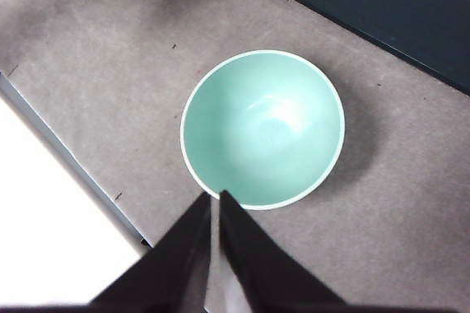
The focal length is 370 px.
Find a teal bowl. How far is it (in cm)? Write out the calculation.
Pixel: (262, 128)
Edge pixels: (189, 100), (337, 158)
Span in the image = sqrt((337 - 189)^2 + (158 - 100)^2) = 159 px
Actual span ≈ 12.7 cm
Depth = focal length * actual span / span in the image = 370 * 12.7 / 159 = 29.6 cm
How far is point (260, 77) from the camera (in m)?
0.318
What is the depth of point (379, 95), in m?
0.300
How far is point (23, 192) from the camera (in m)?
0.382
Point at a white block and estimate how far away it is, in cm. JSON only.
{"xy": [18, 197], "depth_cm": 38.2}
